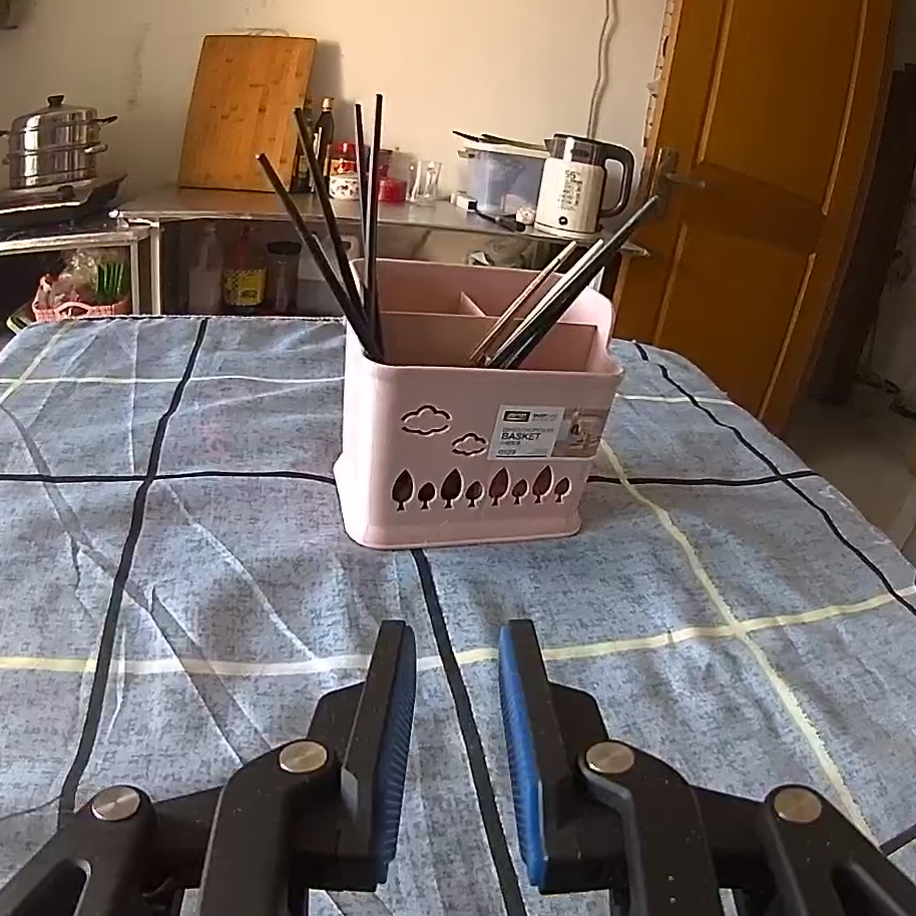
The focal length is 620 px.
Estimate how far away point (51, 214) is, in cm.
100.3
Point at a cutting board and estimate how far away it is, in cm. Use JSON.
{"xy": [250, 82], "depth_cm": 128.5}
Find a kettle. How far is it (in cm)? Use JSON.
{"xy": [572, 209], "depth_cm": 127.9}
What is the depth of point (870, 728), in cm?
26.2
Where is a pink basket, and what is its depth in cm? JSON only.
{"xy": [450, 453], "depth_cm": 33.1}
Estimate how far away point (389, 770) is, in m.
0.08
